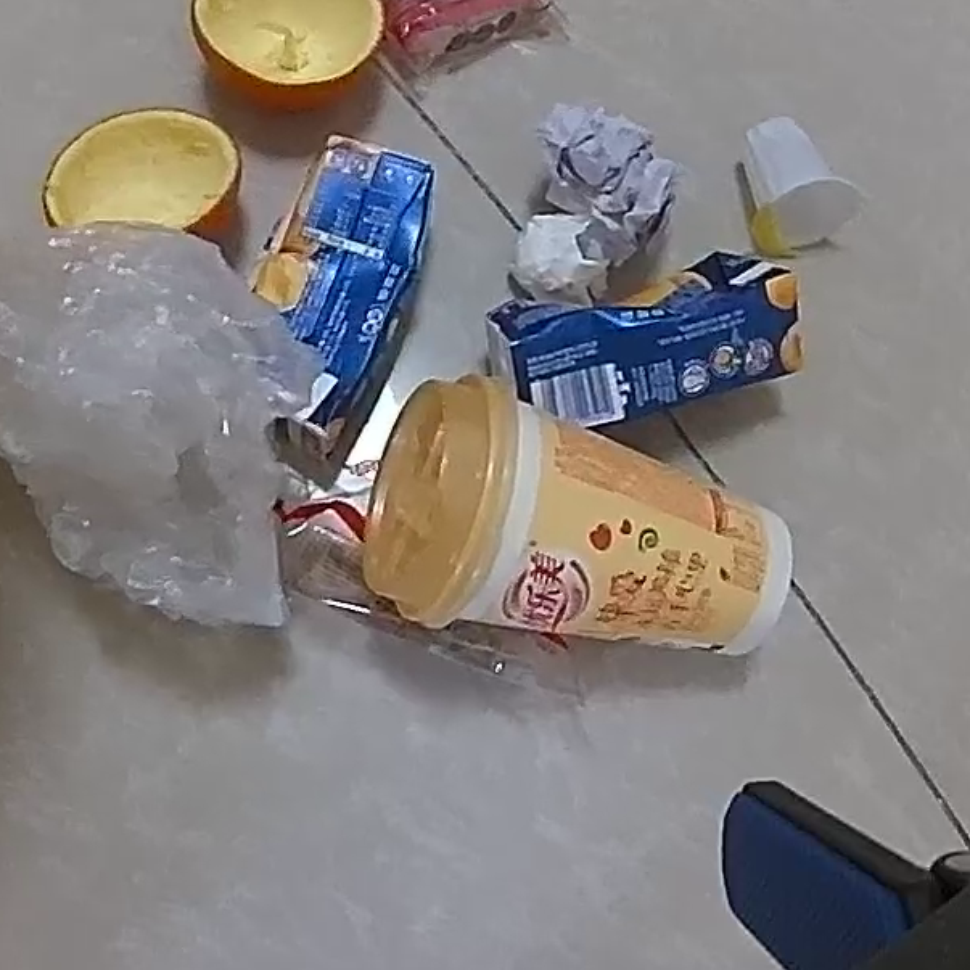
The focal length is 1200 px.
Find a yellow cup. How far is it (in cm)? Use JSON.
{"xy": [521, 518], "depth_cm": 34.7}
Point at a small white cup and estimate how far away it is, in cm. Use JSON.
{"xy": [798, 200], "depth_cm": 43.5}
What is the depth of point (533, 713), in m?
0.42
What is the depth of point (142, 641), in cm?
42.3
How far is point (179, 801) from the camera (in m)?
0.41
